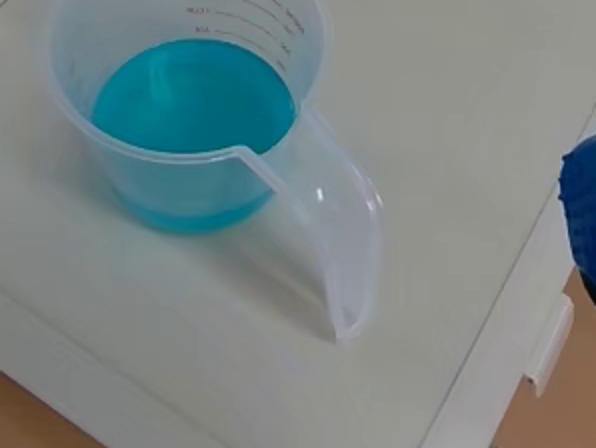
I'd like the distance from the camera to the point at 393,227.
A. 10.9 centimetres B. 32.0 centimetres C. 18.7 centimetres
B
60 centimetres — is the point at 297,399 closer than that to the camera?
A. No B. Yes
B
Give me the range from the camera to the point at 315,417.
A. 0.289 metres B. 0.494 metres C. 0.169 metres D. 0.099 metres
A
